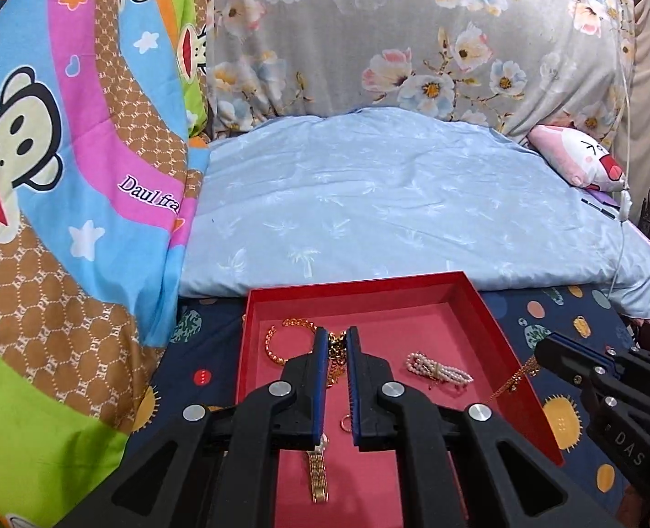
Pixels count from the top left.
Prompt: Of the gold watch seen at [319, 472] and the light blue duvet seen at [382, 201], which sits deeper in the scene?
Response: the light blue duvet

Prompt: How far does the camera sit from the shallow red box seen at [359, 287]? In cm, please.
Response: ~29 cm

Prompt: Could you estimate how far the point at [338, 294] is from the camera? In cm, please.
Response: ~29 cm

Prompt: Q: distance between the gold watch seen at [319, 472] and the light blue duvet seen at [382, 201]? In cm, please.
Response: ~40 cm

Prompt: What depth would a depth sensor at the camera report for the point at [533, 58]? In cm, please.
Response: ~61 cm

